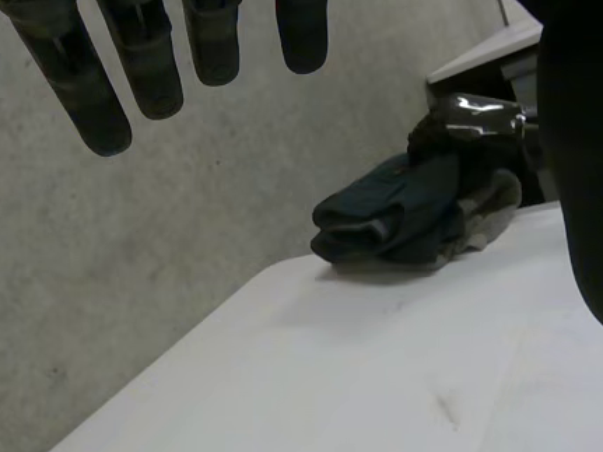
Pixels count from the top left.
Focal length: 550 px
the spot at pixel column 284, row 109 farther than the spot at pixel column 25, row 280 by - 46.9 cm
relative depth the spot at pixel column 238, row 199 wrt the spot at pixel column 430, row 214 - 37.4 cm
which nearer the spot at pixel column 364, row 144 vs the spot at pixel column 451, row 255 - The spot at pixel column 451, row 255
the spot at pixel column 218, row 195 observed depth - 97.4 cm
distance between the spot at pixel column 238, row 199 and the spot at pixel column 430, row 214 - 45.9 cm
